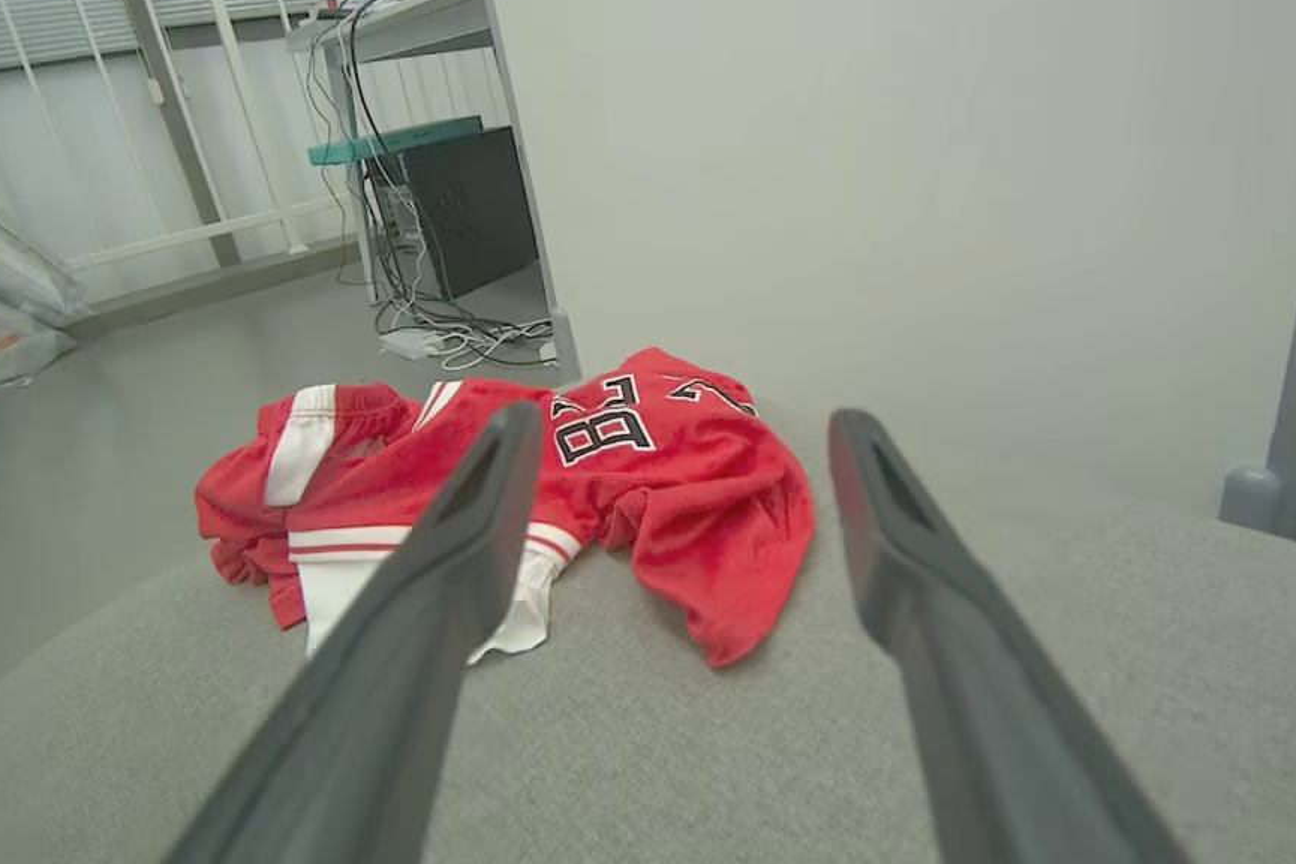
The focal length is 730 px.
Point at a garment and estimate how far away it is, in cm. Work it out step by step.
Pixel: (722, 541)
Endpoints: (196, 493), (812, 512)
Size in the image = sqrt((812 - 196)^2 + (512 - 493)^2) = 616 px
True size: about 32.0 cm
Depth = focal length * true size / size in the image = 730 * 32.0 / 616 = 37.9 cm
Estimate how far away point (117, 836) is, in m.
0.274
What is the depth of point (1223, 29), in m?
0.502
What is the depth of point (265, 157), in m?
2.624
